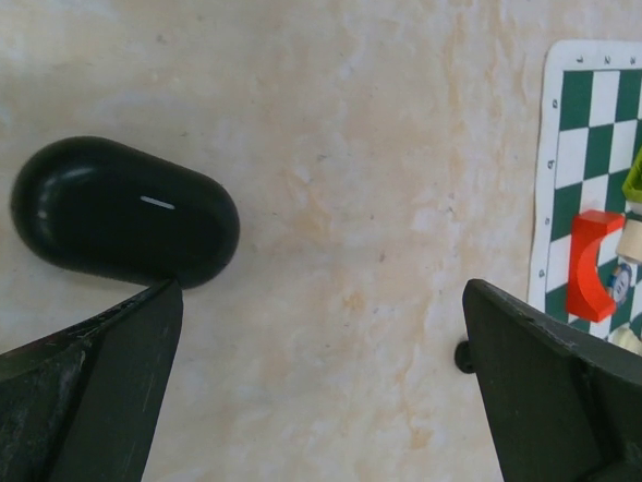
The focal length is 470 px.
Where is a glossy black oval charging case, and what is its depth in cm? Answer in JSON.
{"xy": [124, 217], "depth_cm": 13.3}
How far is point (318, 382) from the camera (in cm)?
22.1
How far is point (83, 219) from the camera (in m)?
0.13
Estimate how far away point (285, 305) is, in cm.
20.1
